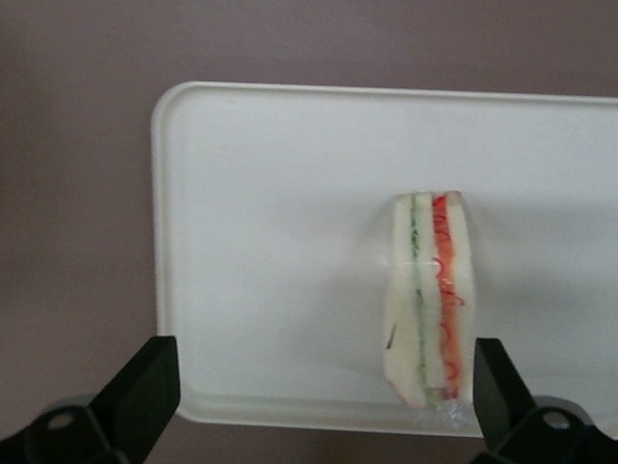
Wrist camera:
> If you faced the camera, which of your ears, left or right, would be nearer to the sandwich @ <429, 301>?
left
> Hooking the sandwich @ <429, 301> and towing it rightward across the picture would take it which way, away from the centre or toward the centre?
away from the centre
